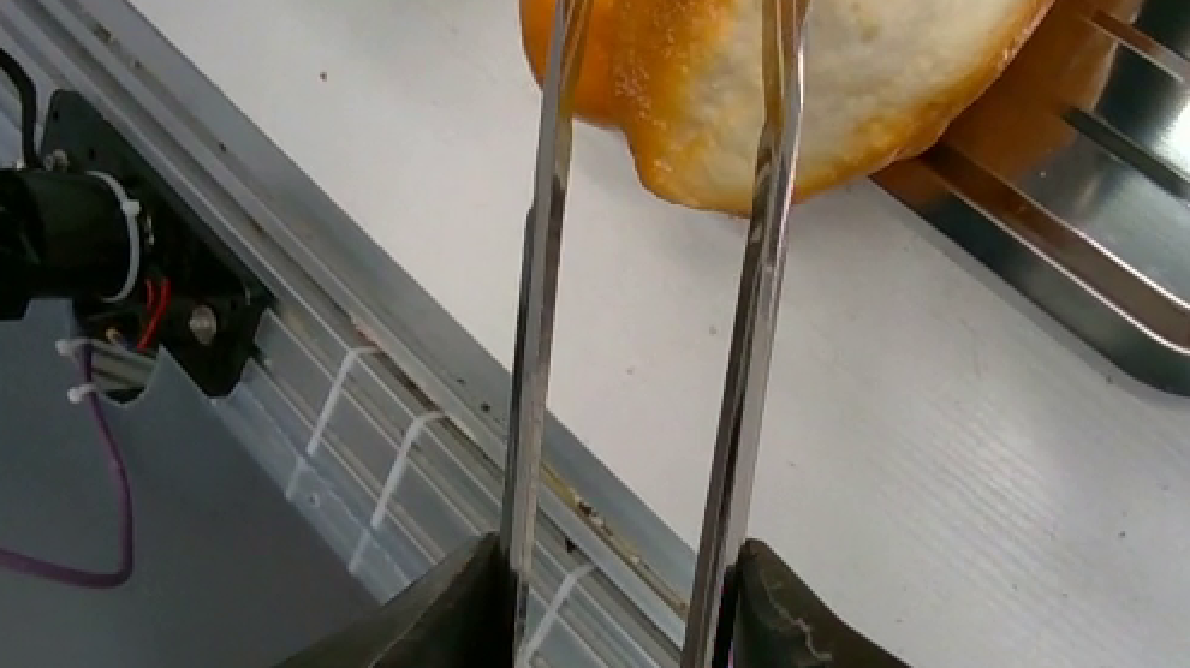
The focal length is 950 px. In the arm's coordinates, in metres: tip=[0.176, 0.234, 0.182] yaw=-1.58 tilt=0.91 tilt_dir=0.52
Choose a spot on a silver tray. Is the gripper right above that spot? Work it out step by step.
Silver tray: pixel (1188, 169)
Spot straight below the gripper: (933, 449)
Gap right in the image ≈ 0.064 m
Gap up in the image ≈ 0.079 m
Image right, in the arm's axes = (cos(yaw), sin(yaw)) = (cos(-1.58), sin(-1.58)) = (-0.009, -1.000)
Image up, in the arm's axes = (-sin(yaw), cos(yaw)) = (1.000, -0.009)
Move = gap right × image right + gap up × image up = 0.064 × (-0.009, -1.000) + 0.079 × (1.000, -0.009) = (0.078, -0.065) m
Goal = tip + move = (0.176, 0.234) + (0.078, -0.065) = (0.254, 0.169) m
Length of the move = √(0.078² + (-0.065)²) = 0.102 m
Lined up (within 0.02 m)? 0.102 ≥ 0.02, so no
